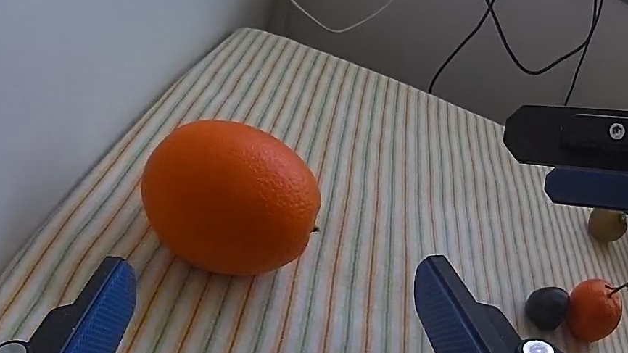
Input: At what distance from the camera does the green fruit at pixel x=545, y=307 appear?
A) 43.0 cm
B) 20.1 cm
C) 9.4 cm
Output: B
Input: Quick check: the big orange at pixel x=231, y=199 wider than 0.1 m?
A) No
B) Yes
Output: A
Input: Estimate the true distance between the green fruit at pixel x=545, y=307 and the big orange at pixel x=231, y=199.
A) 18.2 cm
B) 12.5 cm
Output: A
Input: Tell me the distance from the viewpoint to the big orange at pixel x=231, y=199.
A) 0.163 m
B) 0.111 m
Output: A
